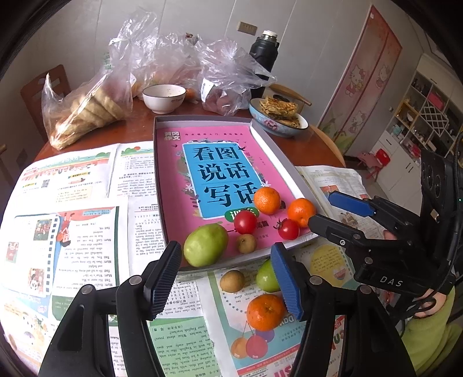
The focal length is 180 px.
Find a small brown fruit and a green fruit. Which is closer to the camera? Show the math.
Small brown fruit: pixel (247, 243), depth ≈ 19.4 cm
Green fruit: pixel (205, 245), depth ≈ 16.3 cm
Compare the depths: 16.3 < 19.4
Closer: green fruit
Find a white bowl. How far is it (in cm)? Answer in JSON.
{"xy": [164, 97], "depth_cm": 34.2}
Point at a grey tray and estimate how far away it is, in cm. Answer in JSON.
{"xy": [202, 119], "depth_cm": 35.3}
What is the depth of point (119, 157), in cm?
27.2
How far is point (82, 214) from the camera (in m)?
0.19
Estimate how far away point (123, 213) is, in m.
0.21
